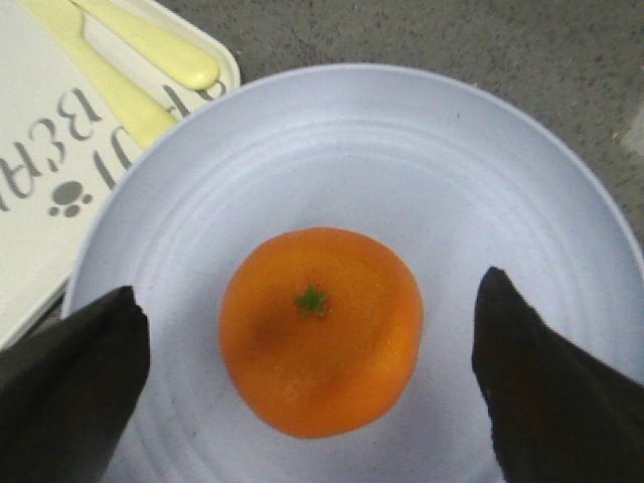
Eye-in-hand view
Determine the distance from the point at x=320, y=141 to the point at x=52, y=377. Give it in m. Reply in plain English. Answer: Estimated: 0.179 m.
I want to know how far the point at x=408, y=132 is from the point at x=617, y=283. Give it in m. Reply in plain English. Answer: About 0.106 m.
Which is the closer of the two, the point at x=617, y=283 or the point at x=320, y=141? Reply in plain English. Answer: The point at x=617, y=283.
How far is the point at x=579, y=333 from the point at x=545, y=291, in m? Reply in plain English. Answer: approx 0.020 m
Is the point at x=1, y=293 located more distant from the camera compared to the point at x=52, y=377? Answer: Yep
